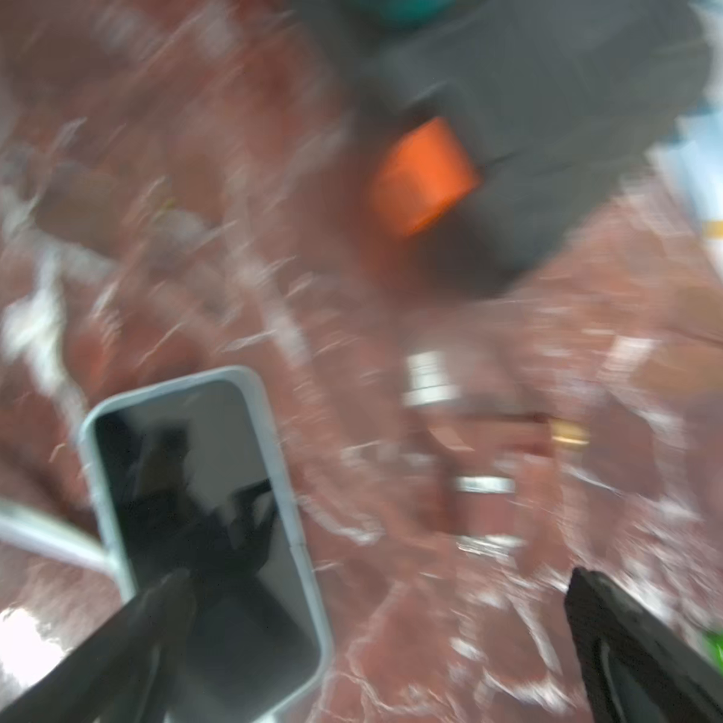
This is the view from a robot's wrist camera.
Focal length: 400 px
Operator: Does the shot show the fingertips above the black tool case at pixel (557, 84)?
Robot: no
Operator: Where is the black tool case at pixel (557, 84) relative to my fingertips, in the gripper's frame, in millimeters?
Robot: 102 mm right, 115 mm up, 207 mm forward
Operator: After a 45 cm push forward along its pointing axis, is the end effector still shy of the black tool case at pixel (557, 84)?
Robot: no
